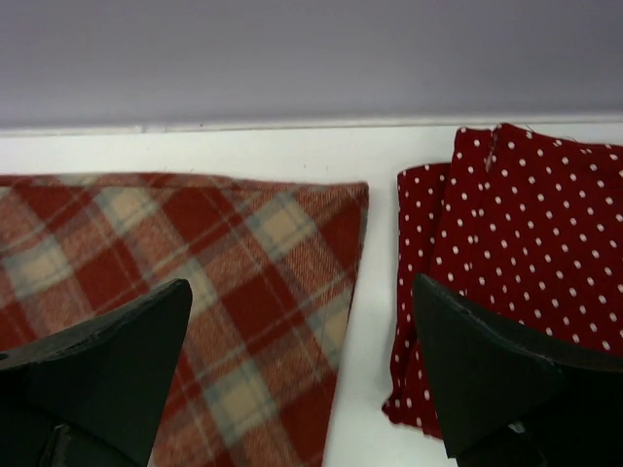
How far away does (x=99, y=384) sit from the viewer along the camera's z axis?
8.7 centimetres

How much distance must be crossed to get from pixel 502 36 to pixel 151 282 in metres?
0.299

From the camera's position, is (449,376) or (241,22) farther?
(241,22)

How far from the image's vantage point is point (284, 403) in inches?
10.84

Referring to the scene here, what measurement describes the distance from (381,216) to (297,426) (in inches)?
6.56

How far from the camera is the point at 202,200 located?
31.7 cm

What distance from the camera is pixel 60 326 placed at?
303 millimetres

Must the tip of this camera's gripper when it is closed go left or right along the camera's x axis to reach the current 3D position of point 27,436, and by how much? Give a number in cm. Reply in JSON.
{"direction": "left", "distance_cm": 4.4}

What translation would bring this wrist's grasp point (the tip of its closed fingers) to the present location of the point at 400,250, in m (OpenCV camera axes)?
(0.067, -0.009, 0.125)

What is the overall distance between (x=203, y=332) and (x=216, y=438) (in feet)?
0.247

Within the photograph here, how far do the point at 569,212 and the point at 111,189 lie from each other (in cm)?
34.8

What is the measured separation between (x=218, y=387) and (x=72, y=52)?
249 millimetres

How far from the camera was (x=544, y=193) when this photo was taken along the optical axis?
24.4 centimetres

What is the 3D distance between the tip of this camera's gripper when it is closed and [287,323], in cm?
14.8

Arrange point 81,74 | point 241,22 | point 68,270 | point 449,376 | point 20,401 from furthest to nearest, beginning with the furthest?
point 68,270, point 81,74, point 241,22, point 449,376, point 20,401

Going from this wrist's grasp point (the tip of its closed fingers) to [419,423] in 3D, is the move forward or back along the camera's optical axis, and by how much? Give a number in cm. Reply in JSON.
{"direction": "forward", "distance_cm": 8.5}

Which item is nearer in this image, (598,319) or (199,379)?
(598,319)

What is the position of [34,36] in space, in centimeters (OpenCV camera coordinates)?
(-17.0, -12.2, 23.2)

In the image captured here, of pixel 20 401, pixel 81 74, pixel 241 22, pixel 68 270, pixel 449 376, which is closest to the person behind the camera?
pixel 20 401

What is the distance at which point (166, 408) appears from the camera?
28.1 cm

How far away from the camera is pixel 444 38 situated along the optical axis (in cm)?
23.0

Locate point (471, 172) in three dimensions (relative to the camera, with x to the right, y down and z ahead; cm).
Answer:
(10.3, -4.1, 24.9)

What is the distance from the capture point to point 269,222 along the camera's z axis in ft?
1.010

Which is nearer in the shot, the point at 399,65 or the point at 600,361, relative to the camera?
the point at 600,361

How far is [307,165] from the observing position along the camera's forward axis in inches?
12.53

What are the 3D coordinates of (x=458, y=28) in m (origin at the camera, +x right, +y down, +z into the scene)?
(0.085, -0.121, 0.222)

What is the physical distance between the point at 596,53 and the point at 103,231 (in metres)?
0.379
